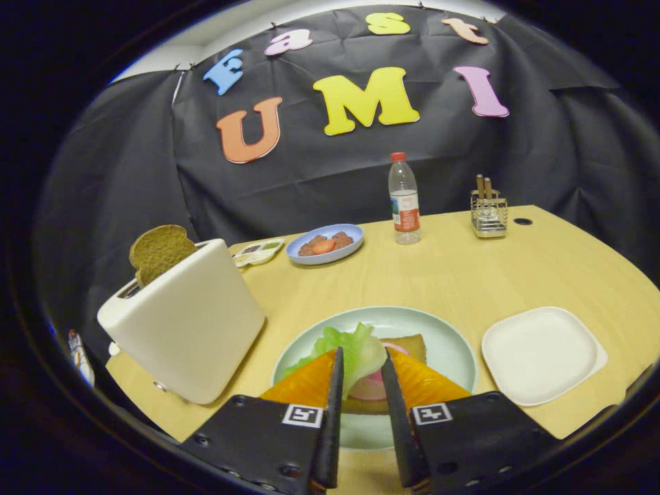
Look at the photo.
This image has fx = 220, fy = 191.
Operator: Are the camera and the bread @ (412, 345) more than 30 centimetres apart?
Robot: No.
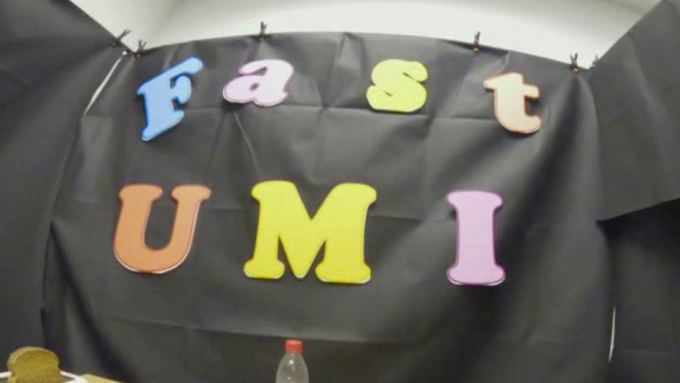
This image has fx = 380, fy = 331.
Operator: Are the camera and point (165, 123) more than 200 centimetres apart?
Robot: No.
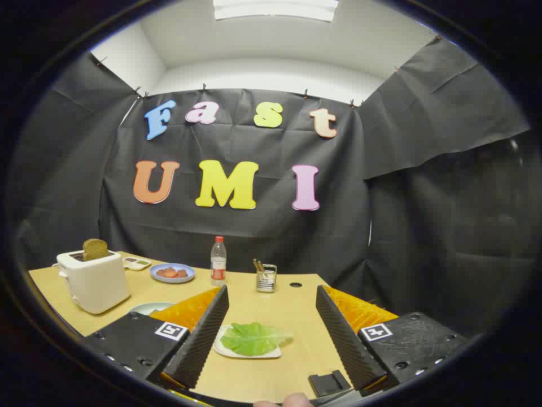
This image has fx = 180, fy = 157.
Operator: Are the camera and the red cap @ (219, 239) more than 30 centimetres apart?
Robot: Yes.
